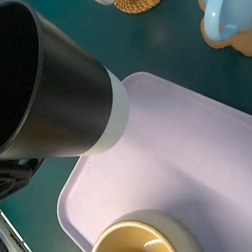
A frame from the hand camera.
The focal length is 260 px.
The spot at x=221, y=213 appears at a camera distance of 27.7 cm.
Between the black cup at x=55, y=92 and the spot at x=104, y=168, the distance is 22.3 cm.
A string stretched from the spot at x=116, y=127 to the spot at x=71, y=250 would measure 21.3 cm.
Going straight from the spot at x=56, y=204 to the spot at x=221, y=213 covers 21.7 cm.
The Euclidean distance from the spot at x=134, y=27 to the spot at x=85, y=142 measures 26.7 cm.
